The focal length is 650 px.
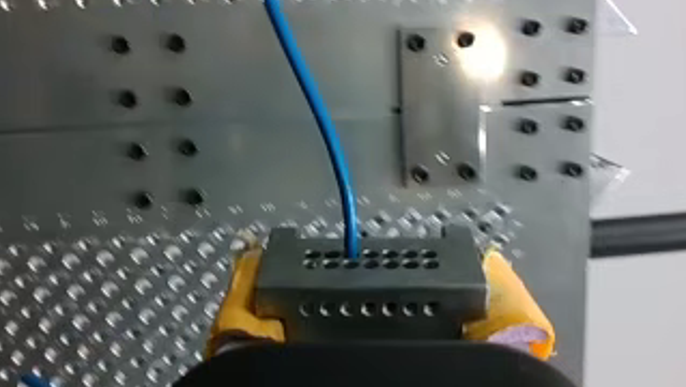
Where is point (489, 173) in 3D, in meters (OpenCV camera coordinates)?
(0.094, -0.013, 0.413)

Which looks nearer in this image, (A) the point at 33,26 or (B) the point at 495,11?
(A) the point at 33,26

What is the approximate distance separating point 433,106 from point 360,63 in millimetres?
52

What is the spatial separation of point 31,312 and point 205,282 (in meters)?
0.11

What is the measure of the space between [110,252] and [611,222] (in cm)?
34.5

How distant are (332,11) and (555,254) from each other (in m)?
0.22

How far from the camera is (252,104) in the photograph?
38.7cm

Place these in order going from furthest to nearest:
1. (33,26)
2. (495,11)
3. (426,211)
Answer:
(426,211)
(495,11)
(33,26)

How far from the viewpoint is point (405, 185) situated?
40.9 centimetres

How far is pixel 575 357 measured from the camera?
1.482 feet

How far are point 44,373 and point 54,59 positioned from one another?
19.6cm

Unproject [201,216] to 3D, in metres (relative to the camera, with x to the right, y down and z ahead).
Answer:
(-0.087, 0.014, 0.401)

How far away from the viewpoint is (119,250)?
0.40 metres

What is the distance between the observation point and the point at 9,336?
0.41 meters

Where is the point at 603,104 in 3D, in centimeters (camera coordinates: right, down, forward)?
(17.9, -6.1, 44.2)

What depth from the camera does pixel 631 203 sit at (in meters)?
0.47

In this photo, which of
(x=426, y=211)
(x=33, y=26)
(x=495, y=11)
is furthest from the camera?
(x=426, y=211)

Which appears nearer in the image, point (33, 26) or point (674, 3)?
point (33, 26)

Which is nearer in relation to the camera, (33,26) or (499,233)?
(33,26)

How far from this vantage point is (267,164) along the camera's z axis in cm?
39.7

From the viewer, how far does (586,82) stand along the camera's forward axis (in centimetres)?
40.5

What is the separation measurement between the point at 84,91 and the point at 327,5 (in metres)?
0.15

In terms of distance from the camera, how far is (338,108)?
0.39 meters
